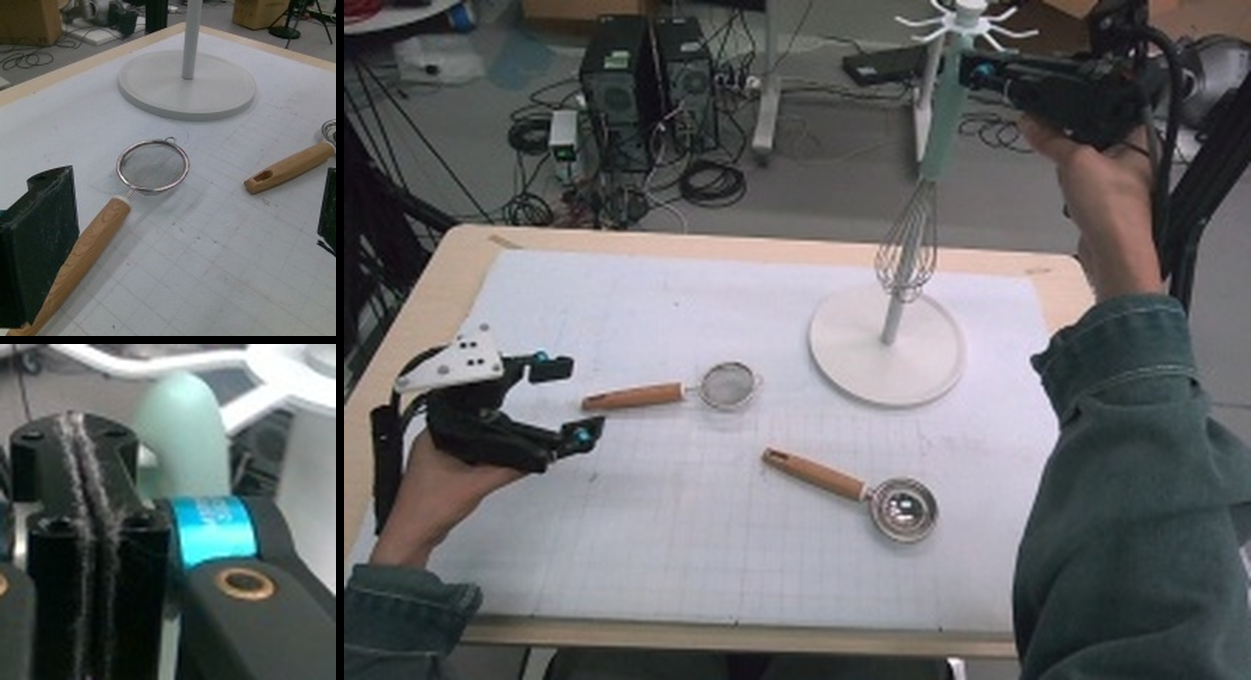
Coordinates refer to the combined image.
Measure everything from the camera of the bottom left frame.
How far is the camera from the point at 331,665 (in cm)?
6.5

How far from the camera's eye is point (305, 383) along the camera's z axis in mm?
131

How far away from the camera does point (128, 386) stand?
8.486 ft

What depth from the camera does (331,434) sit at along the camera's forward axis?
13.6 cm

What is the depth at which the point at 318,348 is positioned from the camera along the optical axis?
0.13 m

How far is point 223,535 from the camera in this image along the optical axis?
0.09 m

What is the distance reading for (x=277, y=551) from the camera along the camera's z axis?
0.09 m

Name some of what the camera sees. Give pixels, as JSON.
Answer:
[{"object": "whisk handle", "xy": [188, 440]}]
